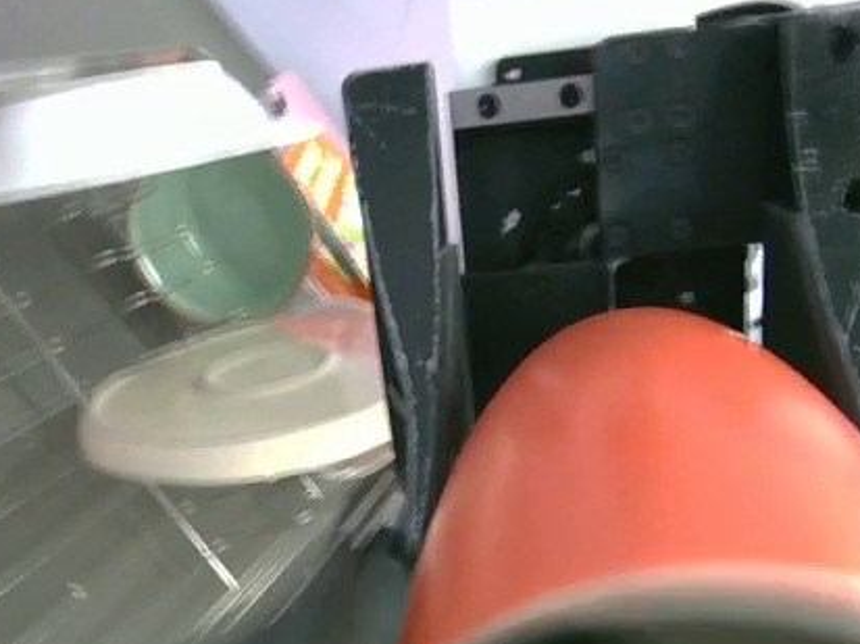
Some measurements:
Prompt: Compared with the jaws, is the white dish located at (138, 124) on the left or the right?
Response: left

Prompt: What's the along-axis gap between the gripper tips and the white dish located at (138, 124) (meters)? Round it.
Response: 0.26 m

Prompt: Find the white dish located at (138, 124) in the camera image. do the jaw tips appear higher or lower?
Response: lower

